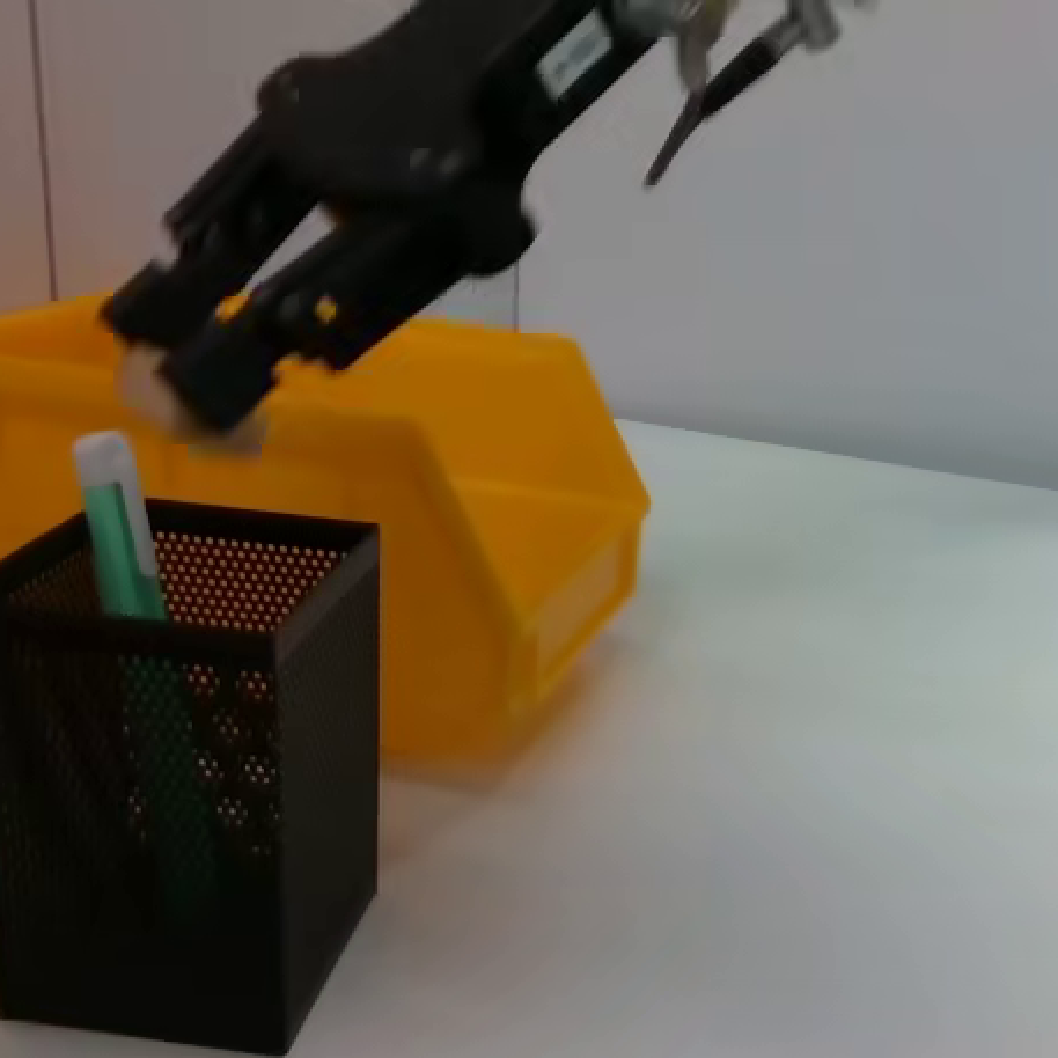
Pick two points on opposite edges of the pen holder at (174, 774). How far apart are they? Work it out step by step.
Real size ≈ 13.2 cm
Edges: (172, 503), (172, 1040)
Size in the image = 1040 − 503 = 537 px
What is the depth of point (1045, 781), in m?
0.496
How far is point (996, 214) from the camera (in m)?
0.834
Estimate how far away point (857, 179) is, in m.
0.844
